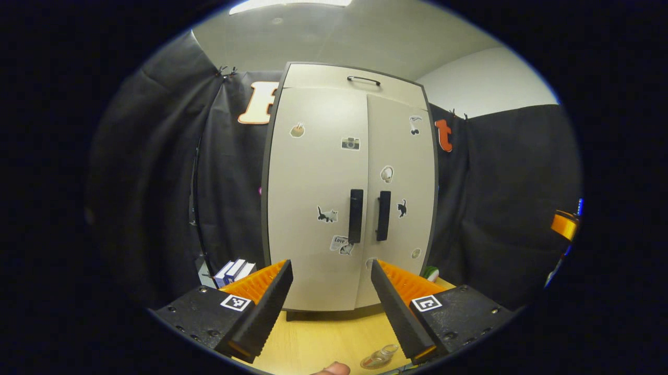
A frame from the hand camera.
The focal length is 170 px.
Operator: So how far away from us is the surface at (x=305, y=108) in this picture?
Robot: 39.8 centimeters.
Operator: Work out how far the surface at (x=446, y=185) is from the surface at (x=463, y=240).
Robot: 47.3 centimeters.
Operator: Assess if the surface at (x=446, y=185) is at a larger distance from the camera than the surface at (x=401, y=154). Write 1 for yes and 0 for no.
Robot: 1
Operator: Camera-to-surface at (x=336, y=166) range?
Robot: 41.1 centimeters.
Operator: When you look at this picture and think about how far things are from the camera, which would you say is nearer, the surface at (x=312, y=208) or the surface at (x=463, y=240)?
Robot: The surface at (x=312, y=208).
